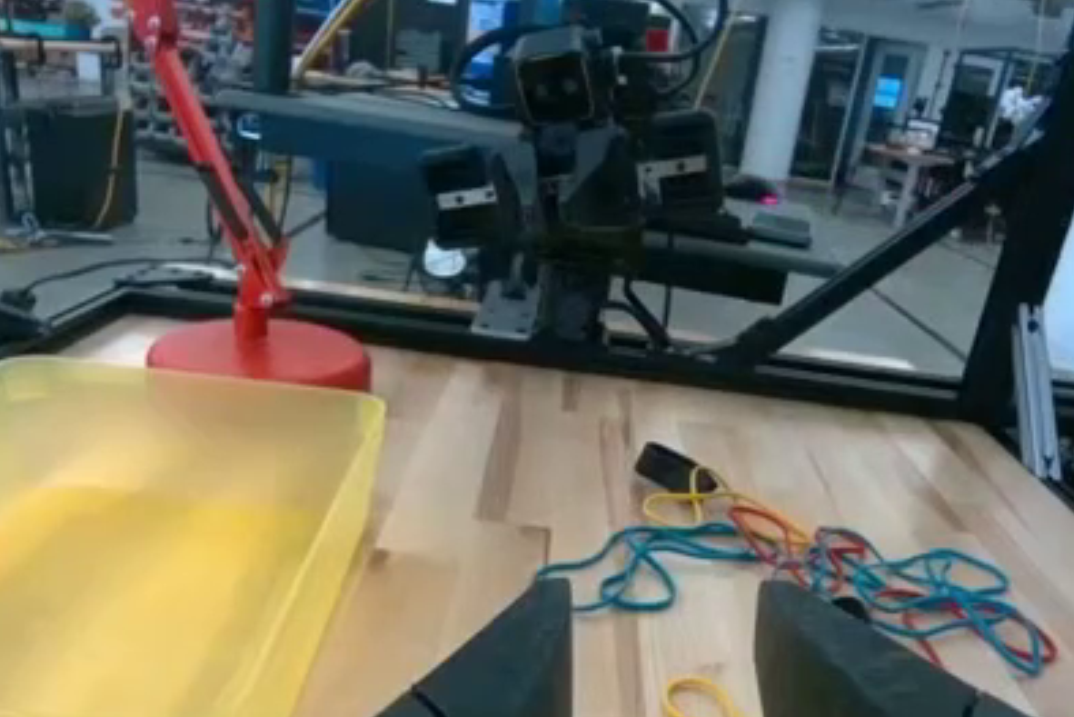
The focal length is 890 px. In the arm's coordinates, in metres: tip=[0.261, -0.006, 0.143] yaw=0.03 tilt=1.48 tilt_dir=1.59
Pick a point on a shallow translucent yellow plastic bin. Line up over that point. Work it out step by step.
Shallow translucent yellow plastic bin: pixel (25, 590)
Spot straight below the gripper: below the picture
Offset right in the picture ≈ -0.186 m
Offset up in the picture ≈ 0.161 m
Picture right, in the arm's axes = (cos(yaw), sin(yaw)) = (cos(0.03), sin(0.03)) = (1.000, 0.030)
Picture up, in the arm's axes = (-sin(yaw), cos(yaw)) = (-0.030, 1.000)
Move = offset right × picture right + offset up × picture up = -0.186 × (1.000, 0.030) + 0.161 × (-0.030, 1.000) = (-0.191, 0.155) m
Target = tip + move = (0.261, -0.006) + (-0.191, 0.155) = (0.070, 0.149) m
Length of the move = √((-0.191)² + 0.155²) = 0.246 m
Lined up before the move (within 0.02 m)? 0.246 ≥ 0.02, so no
